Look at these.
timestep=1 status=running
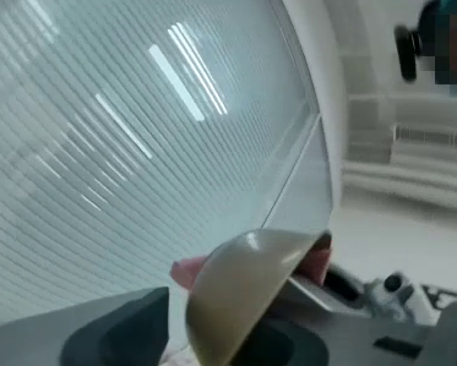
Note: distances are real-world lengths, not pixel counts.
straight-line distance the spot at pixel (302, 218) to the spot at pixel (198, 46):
43 in.
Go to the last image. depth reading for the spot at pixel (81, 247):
12 in.
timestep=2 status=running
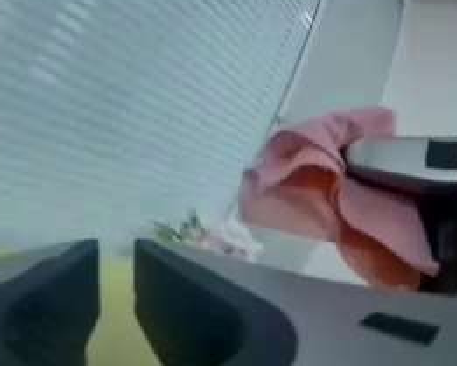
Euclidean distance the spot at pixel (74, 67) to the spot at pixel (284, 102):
23 in.
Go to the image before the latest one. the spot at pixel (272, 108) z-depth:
31 in.
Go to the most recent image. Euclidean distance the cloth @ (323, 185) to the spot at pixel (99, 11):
14 in.
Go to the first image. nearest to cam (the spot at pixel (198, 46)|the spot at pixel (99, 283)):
The spot at pixel (99, 283).
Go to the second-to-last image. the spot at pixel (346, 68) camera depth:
67 in.
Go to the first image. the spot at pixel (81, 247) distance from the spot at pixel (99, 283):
4 in.
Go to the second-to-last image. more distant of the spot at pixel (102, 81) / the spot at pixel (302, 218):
The spot at pixel (302, 218).
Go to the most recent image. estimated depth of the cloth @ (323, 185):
7 in.
